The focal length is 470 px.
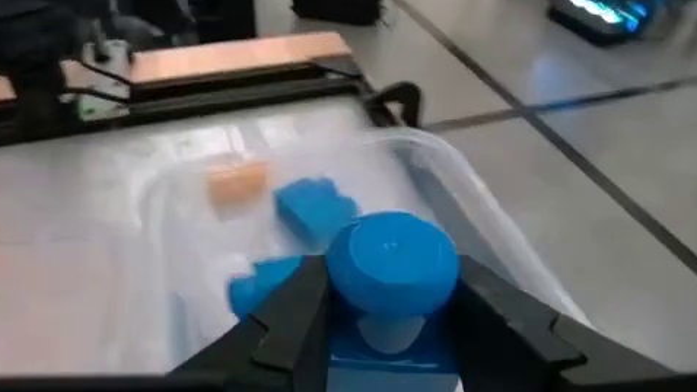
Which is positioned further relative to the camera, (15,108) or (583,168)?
(583,168)

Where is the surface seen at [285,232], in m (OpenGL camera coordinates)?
(-0.061, -0.035, -0.454)

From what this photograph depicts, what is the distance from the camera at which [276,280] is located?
1.010ft

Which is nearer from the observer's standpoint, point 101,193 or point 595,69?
point 101,193

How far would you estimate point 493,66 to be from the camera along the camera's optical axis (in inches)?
97.91

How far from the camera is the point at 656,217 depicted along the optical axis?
1731mm

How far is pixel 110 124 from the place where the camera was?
540mm

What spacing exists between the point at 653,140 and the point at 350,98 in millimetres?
1995

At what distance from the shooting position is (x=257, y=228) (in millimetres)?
457

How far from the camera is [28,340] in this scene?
35.5 centimetres

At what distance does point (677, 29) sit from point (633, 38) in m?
0.398

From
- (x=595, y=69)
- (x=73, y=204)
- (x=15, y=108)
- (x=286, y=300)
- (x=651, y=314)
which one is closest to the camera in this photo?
(x=286, y=300)

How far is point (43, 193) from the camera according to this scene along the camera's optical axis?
0.474 m

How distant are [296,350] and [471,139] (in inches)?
80.04

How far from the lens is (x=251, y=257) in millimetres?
430

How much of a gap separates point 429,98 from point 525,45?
87.3cm

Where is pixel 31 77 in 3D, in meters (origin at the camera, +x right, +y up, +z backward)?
(-0.330, 0.123, -0.481)

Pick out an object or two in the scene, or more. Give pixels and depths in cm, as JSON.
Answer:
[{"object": "blue block", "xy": [387, 268], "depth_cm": 9.3}]
